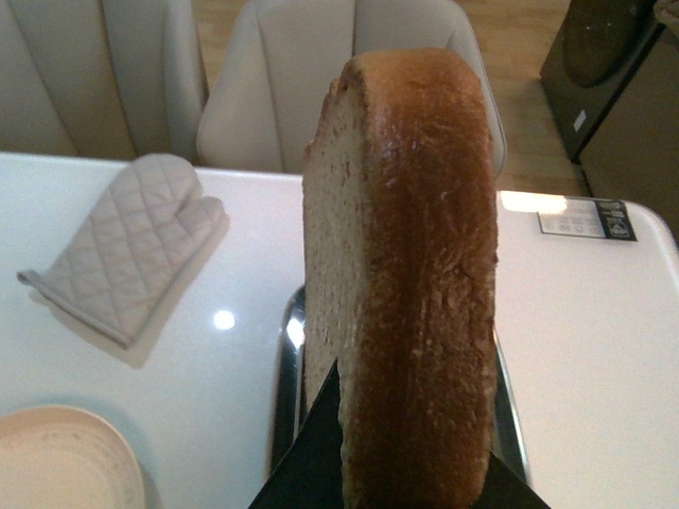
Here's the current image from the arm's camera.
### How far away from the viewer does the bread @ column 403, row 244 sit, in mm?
59mm

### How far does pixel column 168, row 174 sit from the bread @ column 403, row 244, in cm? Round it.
60cm

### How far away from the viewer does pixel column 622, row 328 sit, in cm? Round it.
52cm

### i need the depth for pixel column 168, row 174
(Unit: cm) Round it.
60cm

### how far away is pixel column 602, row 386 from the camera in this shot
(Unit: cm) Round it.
48cm

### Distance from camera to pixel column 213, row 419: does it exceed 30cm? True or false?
true

